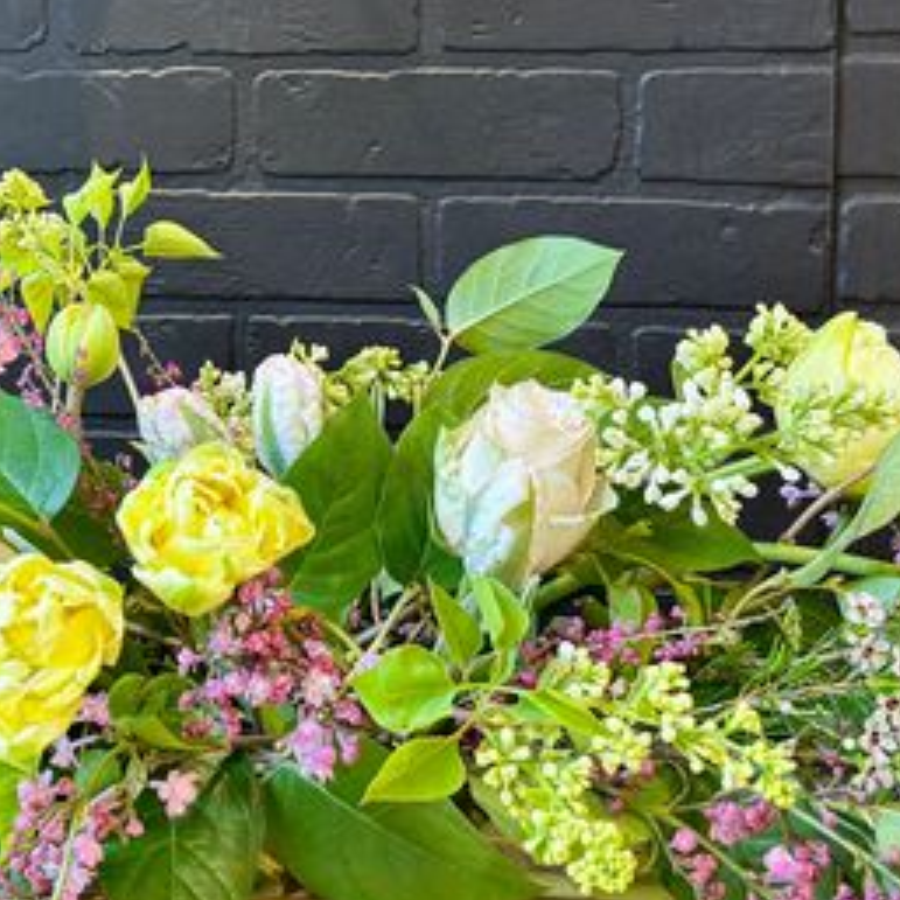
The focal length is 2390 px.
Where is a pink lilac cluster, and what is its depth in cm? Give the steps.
Position in the image: (274, 681)
Edges: (215, 618), (348, 761)
Size in pixels = sqrt((348 - 215)**2 + (761 - 618)**2) = 195 px
True size ~ 6.9 cm
Distance = focal length * true size / size in pixels = 2390 * 6.9 / 195 = 84.6 cm
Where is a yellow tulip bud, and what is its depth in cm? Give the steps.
Position in the image: (856, 390)
Edges: (807, 471), (887, 337)
Size in pixels = sqrt((887 - 807)**2 + (471 - 337)**2) = 156 px
True size ~ 5.8 cm
Distance = focal length * true size / size in pixels = 2390 * 5.8 / 156 = 88.9 cm
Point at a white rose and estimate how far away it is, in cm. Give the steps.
Position in the image: (520, 485)
Edges: (488, 576), (548, 390)
Size in pixels = sqrt((548 - 488)**2 + (576 - 390)**2) = 195 px
True size ~ 6.8 cm
Distance = focal length * true size / size in pixels = 2390 * 6.8 / 195 = 83.3 cm
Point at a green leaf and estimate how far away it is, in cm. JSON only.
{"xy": [390, 856], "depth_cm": 87.1}
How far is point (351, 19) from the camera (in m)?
1.200
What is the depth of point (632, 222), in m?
1.197
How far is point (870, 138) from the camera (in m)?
1.183
